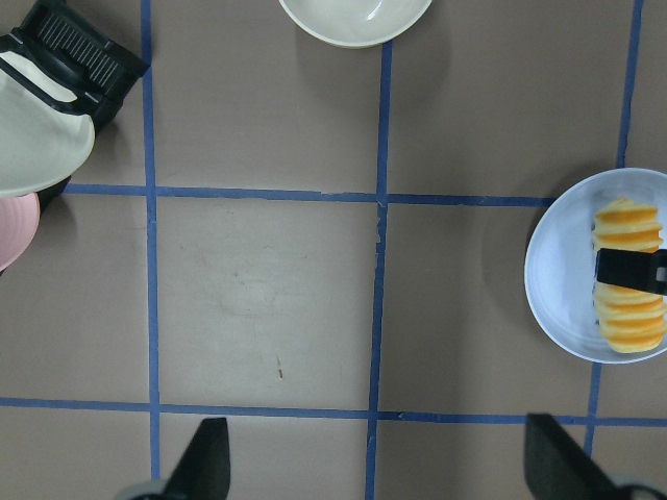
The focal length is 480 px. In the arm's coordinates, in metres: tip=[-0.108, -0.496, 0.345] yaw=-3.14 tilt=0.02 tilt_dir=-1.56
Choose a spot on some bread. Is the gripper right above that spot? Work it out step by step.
Bread: pixel (631, 315)
Going straight down, the gripper lands at: (350, 274)
Offset right in the image ~ 0.272 m
Offset up in the image ~ -0.038 m
Image right, in the arm's axes = (cos(yaw), sin(yaw)) = (cos(-3.14), sin(-3.14)) = (-1.000, -0.002)
Image up, in the arm's axes = (-sin(yaw), cos(yaw)) = (0.002, -1.000)
Move = offset right * image right + offset up * image up = 0.272 * (-1.000, -0.002) + (-0.038) * (0.002, -1.000) = (-0.272, 0.037) m
Goal = tip + move = (-0.108, -0.496) + (-0.272, 0.037) = (-0.380, -0.459) m
Length of the move = sqrt((-0.272)**2 + 0.037**2) = 0.275 m
Lined up (within 0.02 m)? 0.275 >= 0.02, so no
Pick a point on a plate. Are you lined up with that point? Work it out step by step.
Plate: pixel (559, 271)
Going straight down, the gripper lands at: (350, 274)
Offset right in the image ~ 0.219 m
Offset up in the image ~ 0.001 m
Image right, in the arm's axes = (cos(yaw), sin(yaw)) = (cos(-3.14), sin(-3.14)) = (-1.000, -0.002)
Image up, in the arm's axes = (-sin(yaw), cos(yaw)) = (0.002, -1.000)
Move = offset right * image right + offset up * image up = 0.219 * (-1.000, -0.002) + 0.001 * (0.002, -1.000) = (-0.219, -0.001) m
Goal = tip + move = (-0.108, -0.496) + (-0.219, -0.001) = (-0.327, -0.497) m
Length of the move = sqrt((-0.219)**2 + (-0.001)**2) = 0.219 m
Lined up (within 0.02 m)? 0.219 >= 0.02, so no
